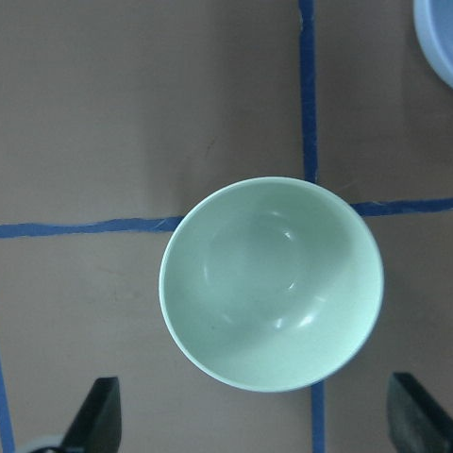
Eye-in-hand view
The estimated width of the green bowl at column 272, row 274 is 13 centimetres.
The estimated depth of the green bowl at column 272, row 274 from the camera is 31 centimetres.
